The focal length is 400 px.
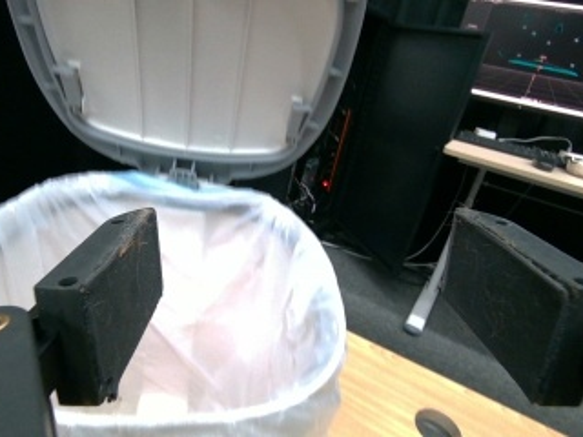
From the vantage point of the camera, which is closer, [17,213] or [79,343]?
[79,343]

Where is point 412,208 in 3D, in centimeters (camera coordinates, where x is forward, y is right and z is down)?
(163.7, 49.0, -4.1)

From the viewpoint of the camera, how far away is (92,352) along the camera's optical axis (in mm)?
66

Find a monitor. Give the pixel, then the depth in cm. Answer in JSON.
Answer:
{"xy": [569, 55], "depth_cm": 140.7}

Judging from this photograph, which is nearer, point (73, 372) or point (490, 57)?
point (73, 372)

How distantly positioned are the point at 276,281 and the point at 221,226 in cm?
6.2

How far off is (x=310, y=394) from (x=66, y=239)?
206mm

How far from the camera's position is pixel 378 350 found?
52.8cm

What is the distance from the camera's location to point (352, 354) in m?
0.512

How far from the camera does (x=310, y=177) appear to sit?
6.489 ft

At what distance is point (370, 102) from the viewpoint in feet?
5.967

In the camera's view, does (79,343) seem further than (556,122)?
No

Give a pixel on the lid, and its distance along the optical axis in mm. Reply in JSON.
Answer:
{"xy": [186, 73], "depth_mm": 249}

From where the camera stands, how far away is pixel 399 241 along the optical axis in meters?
1.725

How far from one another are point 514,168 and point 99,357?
56.85 inches

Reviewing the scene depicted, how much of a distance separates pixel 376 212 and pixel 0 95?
1.475 metres

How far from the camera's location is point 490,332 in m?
0.086

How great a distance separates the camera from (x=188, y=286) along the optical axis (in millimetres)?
317

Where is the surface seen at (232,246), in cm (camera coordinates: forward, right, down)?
(30.7, -4.6, 2.2)
